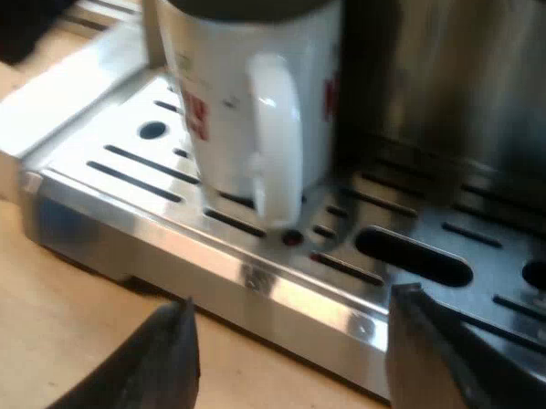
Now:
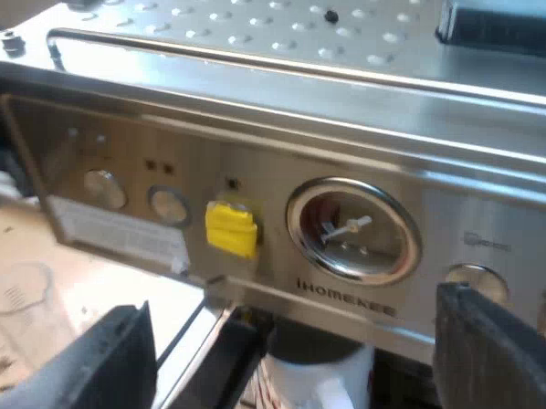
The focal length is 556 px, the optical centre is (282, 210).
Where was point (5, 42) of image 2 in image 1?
out of view
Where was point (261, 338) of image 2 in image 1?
out of view
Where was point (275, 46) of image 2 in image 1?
out of view
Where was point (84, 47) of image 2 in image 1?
out of view
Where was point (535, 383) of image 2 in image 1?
on the gripper
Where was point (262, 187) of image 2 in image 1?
out of view
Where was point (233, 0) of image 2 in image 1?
out of view
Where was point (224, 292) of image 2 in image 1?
out of view
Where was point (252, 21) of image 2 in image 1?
out of view
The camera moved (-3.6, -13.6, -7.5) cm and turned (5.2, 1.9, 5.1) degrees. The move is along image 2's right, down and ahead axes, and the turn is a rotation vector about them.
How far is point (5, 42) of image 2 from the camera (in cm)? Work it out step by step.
In image 1: out of view, so can't triangulate
Estimated depth ≈ 22.2 cm
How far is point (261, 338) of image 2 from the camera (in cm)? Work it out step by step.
In image 1: out of view, so can't triangulate
Estimated depth ≈ 27.4 cm
